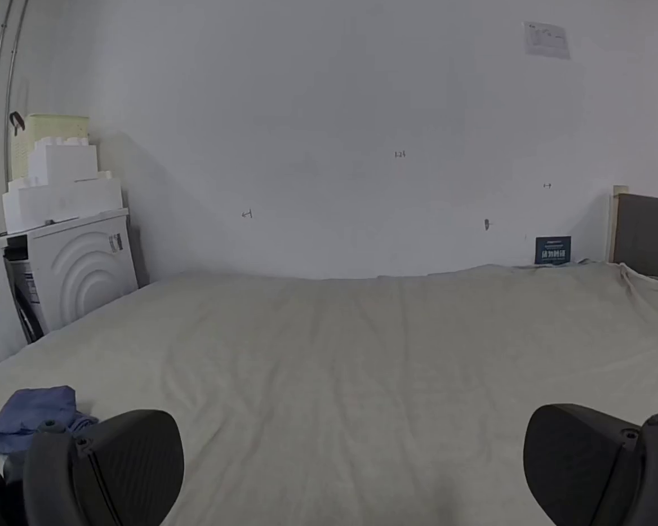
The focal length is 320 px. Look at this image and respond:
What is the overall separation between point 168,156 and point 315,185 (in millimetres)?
719

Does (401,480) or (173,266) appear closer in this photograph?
(401,480)

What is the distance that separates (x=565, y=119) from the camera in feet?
3.201

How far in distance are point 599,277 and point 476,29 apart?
3.478 feet

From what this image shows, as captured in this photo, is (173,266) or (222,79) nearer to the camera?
(222,79)

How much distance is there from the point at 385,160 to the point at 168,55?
45.25 inches

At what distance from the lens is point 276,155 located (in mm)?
1231

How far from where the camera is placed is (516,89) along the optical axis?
3.259 ft

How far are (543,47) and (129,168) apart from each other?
6.466ft

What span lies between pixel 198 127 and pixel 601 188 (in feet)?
5.837

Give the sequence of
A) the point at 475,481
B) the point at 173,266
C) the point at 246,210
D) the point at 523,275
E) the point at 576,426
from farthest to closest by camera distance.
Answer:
1. the point at 173,266
2. the point at 246,210
3. the point at 523,275
4. the point at 475,481
5. the point at 576,426

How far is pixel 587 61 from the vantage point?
878 mm

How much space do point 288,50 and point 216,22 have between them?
1.327 ft

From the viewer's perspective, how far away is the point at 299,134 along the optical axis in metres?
1.193

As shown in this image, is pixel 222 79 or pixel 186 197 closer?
pixel 222 79

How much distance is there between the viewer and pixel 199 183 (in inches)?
52.06

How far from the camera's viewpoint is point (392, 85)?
3.556ft

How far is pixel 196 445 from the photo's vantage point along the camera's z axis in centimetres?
41.9

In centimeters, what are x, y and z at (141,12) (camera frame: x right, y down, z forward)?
(-101.8, -128.1, 114.5)

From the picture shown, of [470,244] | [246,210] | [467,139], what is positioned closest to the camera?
[467,139]

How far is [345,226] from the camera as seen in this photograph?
1250 millimetres

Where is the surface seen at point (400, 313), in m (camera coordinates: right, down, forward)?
(0.190, 0.137, 0.841)

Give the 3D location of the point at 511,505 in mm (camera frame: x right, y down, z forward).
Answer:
(208, 292, 266)
